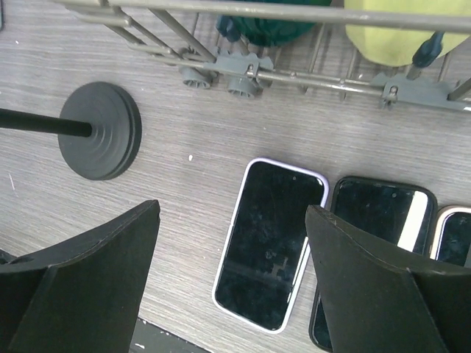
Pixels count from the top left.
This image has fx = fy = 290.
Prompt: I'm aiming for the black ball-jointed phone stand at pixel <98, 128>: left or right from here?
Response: left

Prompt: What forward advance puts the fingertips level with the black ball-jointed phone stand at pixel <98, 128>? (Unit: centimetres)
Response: approx. 15.6 centimeters

